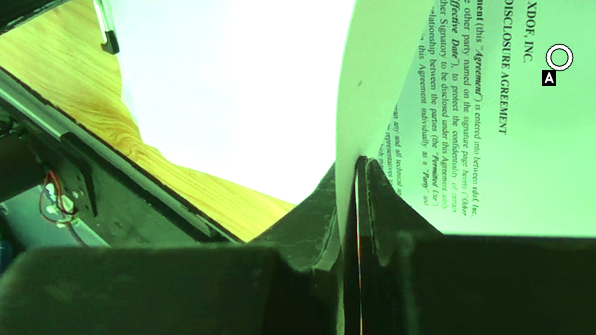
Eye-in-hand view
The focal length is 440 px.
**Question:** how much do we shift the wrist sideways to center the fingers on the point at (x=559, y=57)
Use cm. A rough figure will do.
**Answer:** Right by 7cm.

